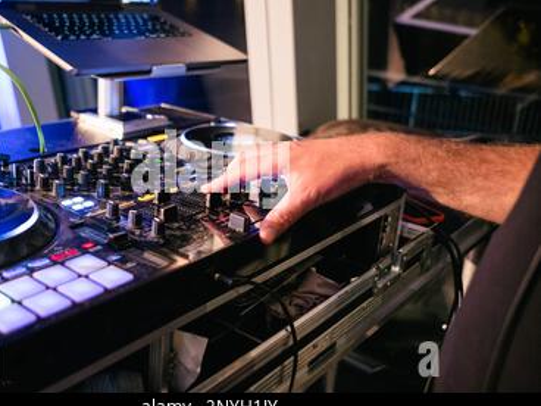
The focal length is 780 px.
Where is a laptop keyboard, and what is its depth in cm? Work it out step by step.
Location: (105, 25)
Edges: (25, 16), (188, 34)
Size in the image = sqrt((188 - 25)^2 + (34 - 16)^2) = 164 px
Physical size: about 24.0 cm
Distance = focal length * physical size / size in the image = 780 * 24.0 / 164 = 114.1 cm
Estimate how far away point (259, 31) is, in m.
1.549
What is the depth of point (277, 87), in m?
1.576
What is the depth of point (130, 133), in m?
1.103
